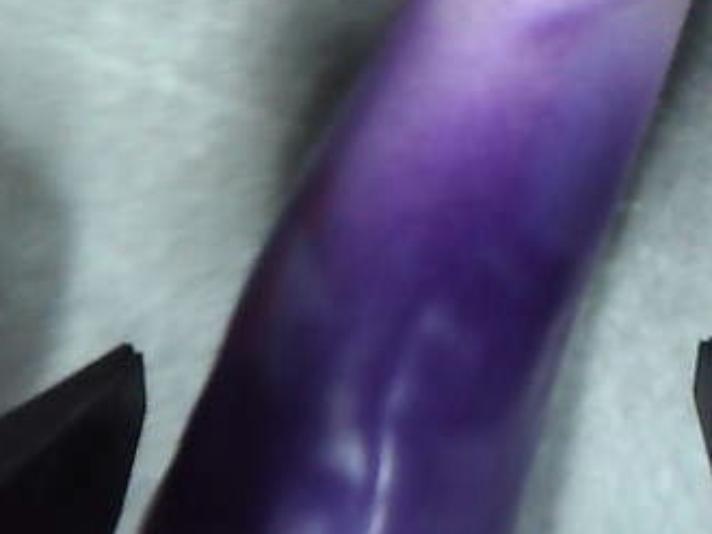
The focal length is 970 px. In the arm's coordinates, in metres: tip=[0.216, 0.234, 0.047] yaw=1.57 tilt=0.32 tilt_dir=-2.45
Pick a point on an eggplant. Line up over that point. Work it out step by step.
Eggplant: at (327, 522)
Going straight down, the gripper lands at: (427, 374)
Error right in the image ≈ -0.004 m
Error up in the image ≈ -0.003 m
Image right, in the arm's axes = (cos(yaw), sin(yaw)) = (cos(1.57), sin(1.57)) = (0.001, 1.000)
Image up, in the arm's axes = (-sin(yaw), cos(yaw)) = (-1.000, 0.001)
Move = error right * image right + error up * image up = -0.004 * (0.001, 1.000) + (-0.003) * (-1.000, 0.001) = (0.003, -0.004) m
Target = tip + move = (0.216, 0.234) + (0.003, -0.004) = (0.219, 0.230) m
Length of the move = sqrt(0.003^2 + (-0.004)^2) = 0.005 m
Lined up before the move (within 0.02 m)? 0.005 < 0.02, so yes
